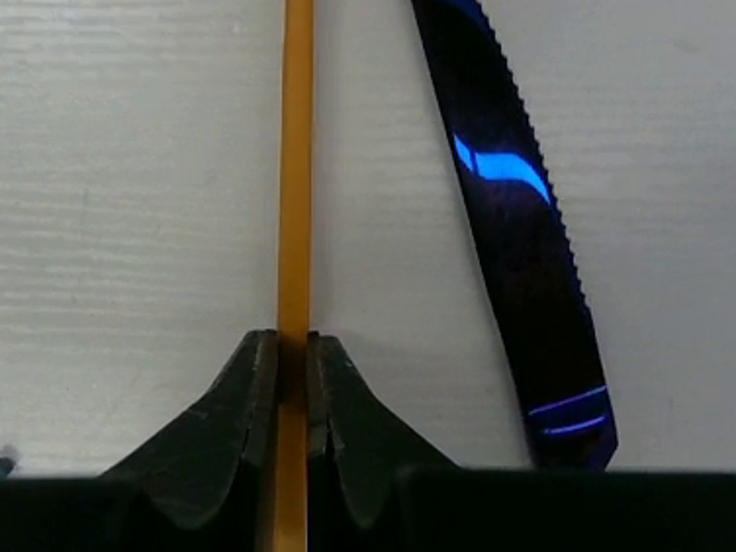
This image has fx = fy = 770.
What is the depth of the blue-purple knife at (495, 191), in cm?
16.1
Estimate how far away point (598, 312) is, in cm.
16.2
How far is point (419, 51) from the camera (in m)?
0.153
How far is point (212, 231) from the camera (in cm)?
15.4
